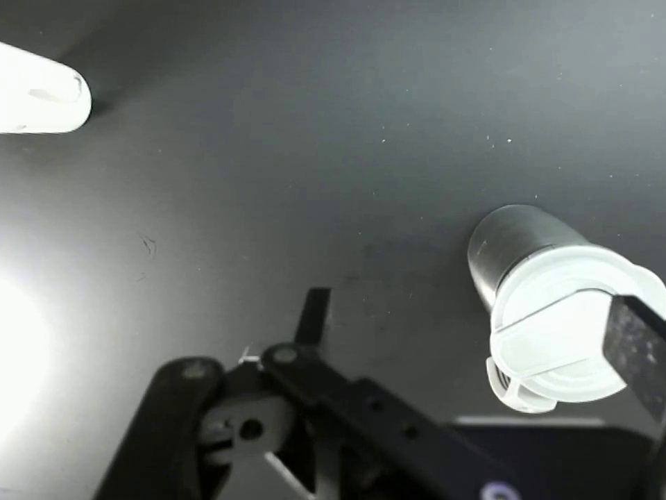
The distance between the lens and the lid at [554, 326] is 0.261 meters.
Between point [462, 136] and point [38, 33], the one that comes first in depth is point [462, 136].
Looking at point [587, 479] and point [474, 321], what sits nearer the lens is point [587, 479].
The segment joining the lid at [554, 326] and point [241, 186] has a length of 0.372 meters.
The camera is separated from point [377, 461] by 0.082 meters.
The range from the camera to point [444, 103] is 0.487 meters.
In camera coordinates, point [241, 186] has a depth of 0.547 meters.
